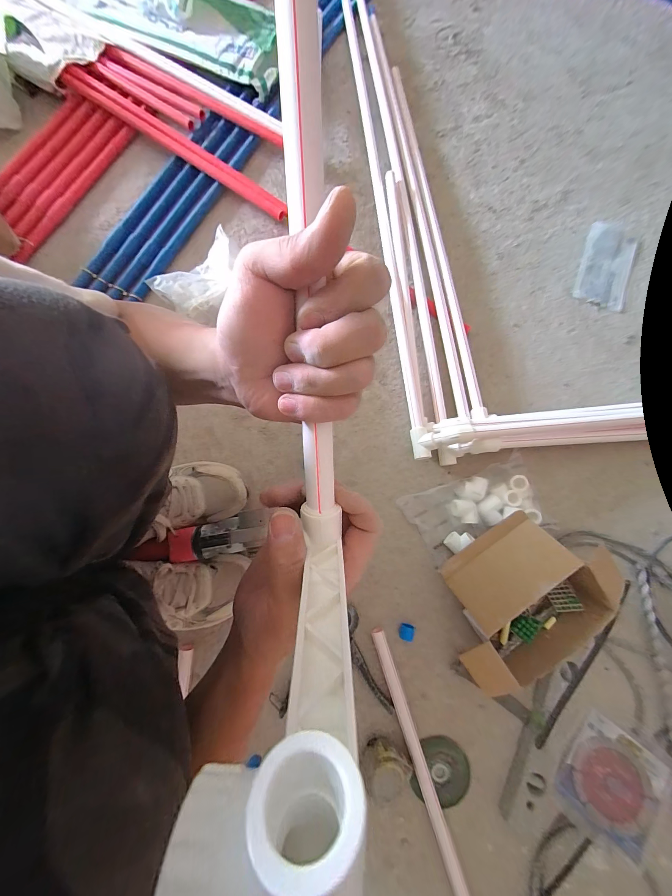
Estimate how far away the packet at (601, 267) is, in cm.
64.9
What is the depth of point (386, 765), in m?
0.422
